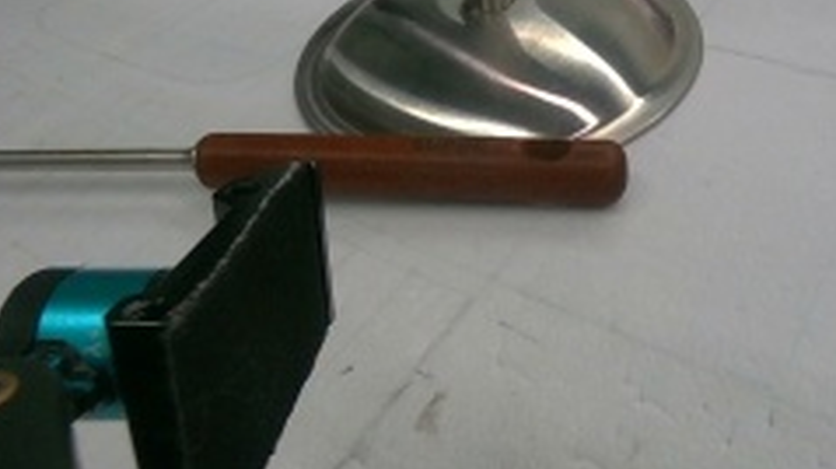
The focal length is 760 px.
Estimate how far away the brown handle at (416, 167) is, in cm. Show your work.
Physical size ≈ 12.1 cm
Edges: (197, 161), (623, 174)
Apparent size = sqrt((623 - 197)^2 + (174 - 161)^2) = 426 px
Depth = focal length * physical size / apparent size = 760 * 12.1 / 426 = 21.6 cm
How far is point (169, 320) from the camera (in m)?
0.064
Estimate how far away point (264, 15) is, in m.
0.315
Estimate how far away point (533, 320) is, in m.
0.185
